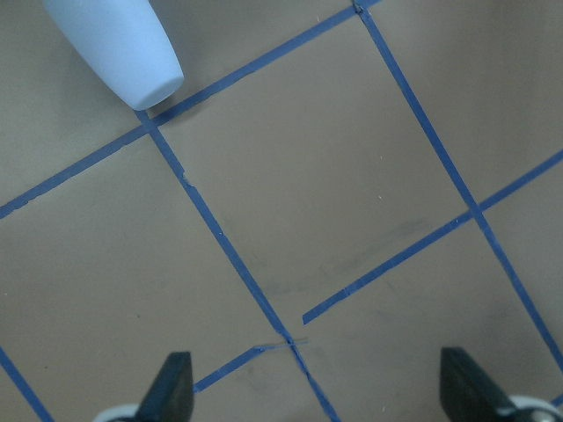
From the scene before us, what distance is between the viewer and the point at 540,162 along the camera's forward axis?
438 mm

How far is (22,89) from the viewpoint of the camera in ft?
1.26

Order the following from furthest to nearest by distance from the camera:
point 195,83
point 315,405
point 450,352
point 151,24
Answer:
point 315,405 → point 195,83 → point 151,24 → point 450,352

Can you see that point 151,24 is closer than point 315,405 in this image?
Yes

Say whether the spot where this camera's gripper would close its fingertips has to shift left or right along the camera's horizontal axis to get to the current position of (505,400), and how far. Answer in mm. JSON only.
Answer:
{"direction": "right", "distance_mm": 49}

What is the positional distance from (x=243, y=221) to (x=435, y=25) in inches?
11.14

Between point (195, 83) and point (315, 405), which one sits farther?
point (315, 405)

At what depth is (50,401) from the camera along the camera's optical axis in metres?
0.40

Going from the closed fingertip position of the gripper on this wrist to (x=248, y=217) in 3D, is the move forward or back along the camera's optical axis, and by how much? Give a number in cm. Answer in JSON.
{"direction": "forward", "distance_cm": 25.0}

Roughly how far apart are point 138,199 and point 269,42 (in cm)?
20.1

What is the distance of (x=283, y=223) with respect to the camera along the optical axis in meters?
0.41

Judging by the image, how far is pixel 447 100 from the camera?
0.42 m

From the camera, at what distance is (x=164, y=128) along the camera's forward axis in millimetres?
399

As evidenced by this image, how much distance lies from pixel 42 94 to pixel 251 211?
0.743 feet

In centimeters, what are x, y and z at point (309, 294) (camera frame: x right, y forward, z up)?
(2.7, 42.0, -8.4)

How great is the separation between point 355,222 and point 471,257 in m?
0.13

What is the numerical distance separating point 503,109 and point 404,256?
0.618 feet

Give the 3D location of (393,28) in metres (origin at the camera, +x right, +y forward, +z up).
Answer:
(0.113, 0.416, 0.188)

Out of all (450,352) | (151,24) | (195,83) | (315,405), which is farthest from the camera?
(315,405)

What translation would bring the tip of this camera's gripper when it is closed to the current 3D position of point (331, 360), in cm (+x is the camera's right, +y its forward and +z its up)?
(3.8, 26.5, -9.7)

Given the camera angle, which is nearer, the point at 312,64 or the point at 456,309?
the point at 312,64

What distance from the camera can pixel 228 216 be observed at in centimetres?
40.8

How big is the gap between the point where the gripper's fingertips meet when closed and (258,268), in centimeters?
25.6

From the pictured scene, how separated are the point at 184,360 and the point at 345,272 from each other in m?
0.30

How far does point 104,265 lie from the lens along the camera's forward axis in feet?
1.31

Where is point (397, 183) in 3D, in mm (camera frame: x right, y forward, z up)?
(119, 424, 30)

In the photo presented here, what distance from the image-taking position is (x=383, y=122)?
41.9 centimetres
